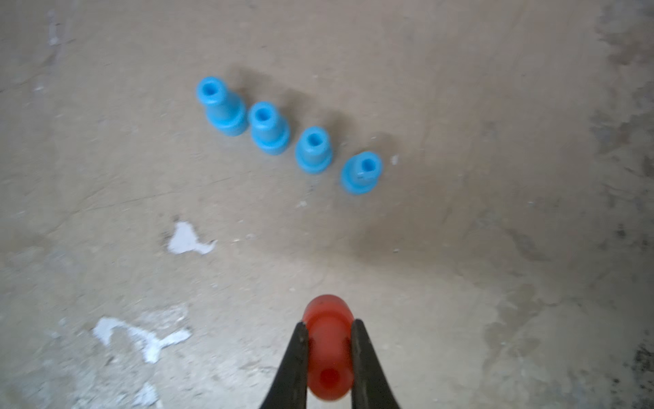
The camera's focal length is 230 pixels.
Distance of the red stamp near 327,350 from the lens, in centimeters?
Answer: around 8.3 centimetres
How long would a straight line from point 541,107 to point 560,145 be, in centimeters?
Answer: around 3.4 centimetres
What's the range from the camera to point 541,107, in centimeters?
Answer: around 20.0 centimetres
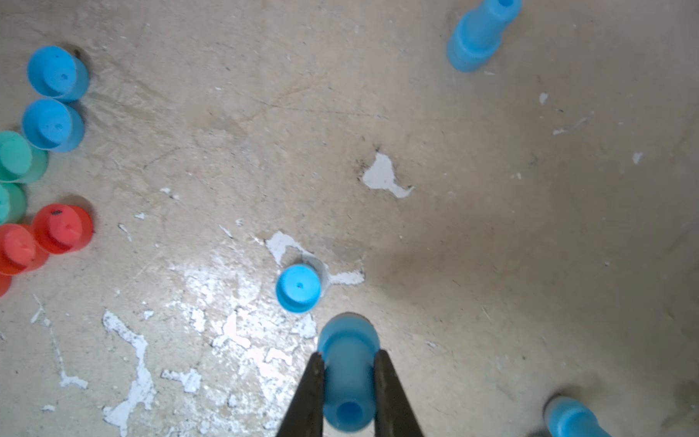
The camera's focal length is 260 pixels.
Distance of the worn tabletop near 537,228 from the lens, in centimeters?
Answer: around 16.6 centimetres
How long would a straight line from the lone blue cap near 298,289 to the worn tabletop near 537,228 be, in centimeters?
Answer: around 15.3 centimetres
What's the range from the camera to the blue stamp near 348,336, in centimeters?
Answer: around 10.1 centimetres
